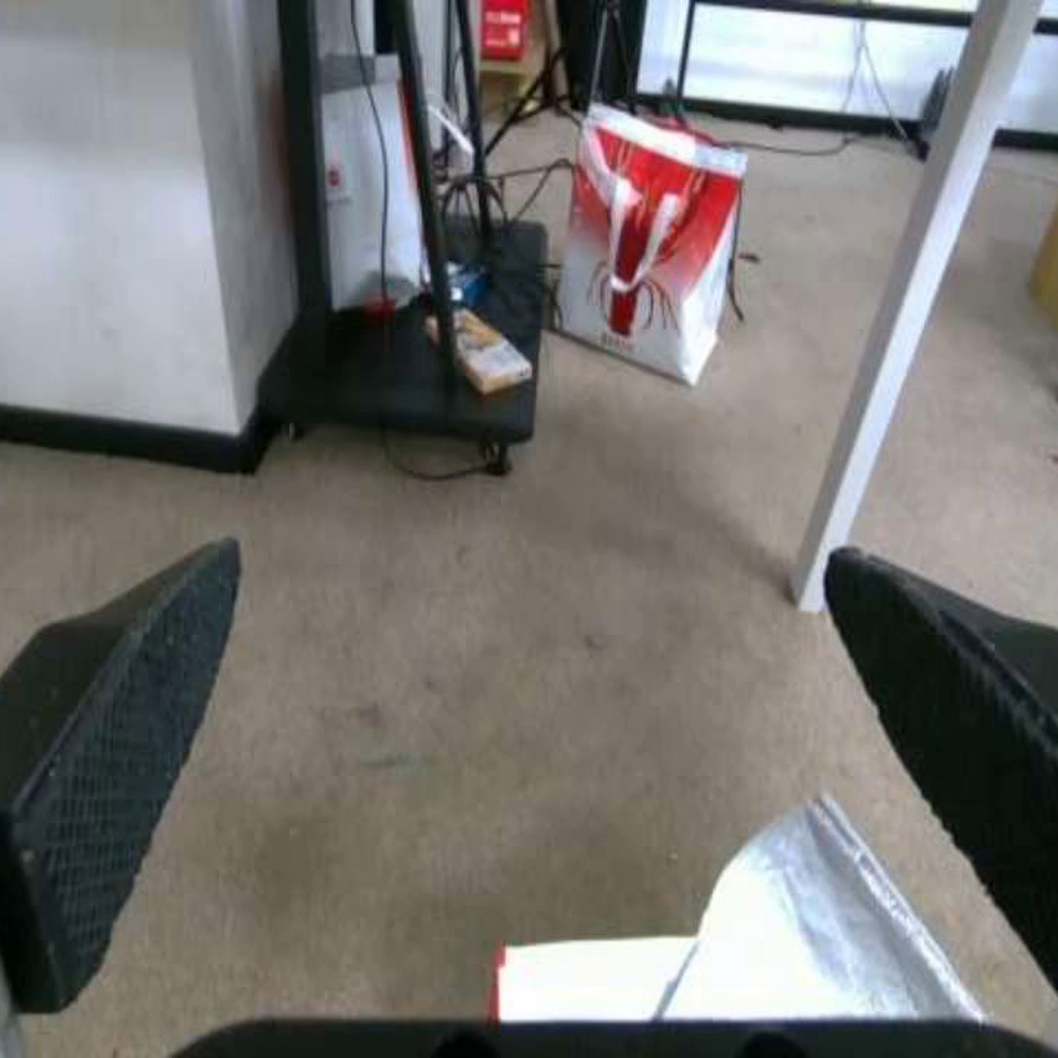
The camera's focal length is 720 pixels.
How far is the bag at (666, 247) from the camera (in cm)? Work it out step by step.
Actual span ≈ 27.7 cm
Endpoints: (569, 232), (728, 257)
Span in the image = √((728 − 569)² + (257 − 232)²) = 161 px
Distance from the camera = focal length × actual span / span in the image = 720 × 27.7 / 161 = 123.9 cm
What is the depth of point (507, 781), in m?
0.72
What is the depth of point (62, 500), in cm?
98.4
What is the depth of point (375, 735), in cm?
75.5
